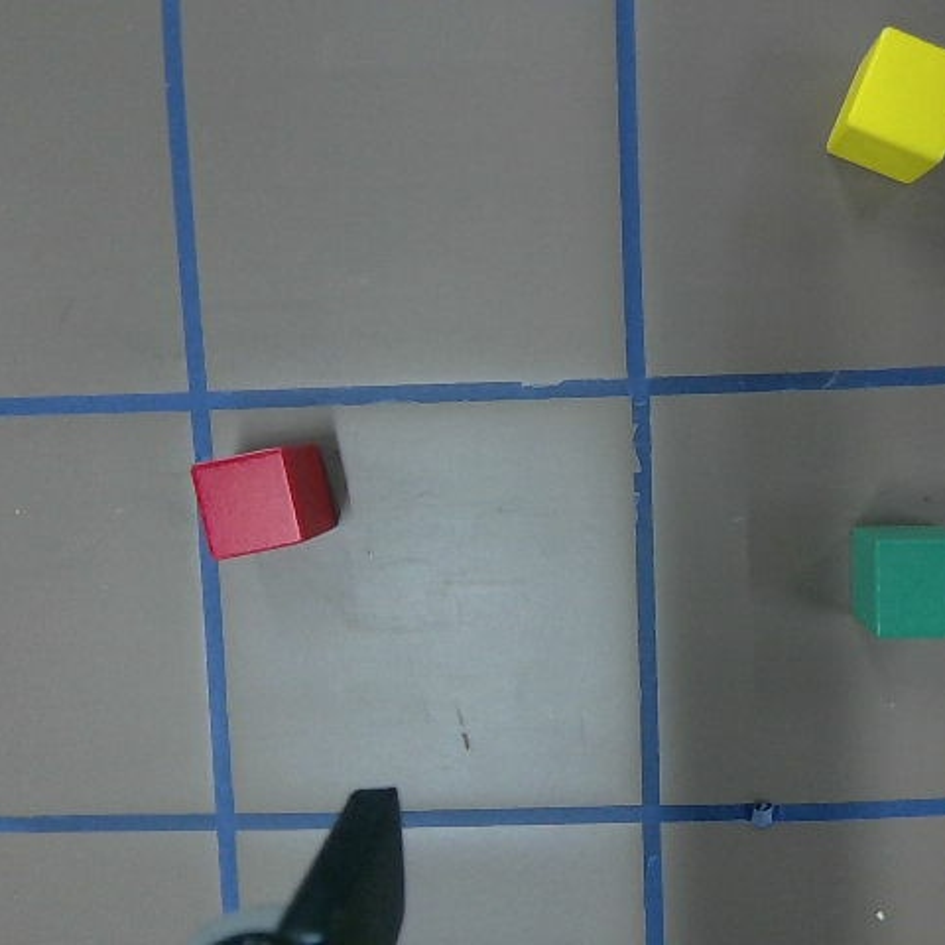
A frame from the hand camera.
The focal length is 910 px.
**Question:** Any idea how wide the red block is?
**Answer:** ~65 mm.

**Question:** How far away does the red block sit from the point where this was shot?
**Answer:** ~450 mm.

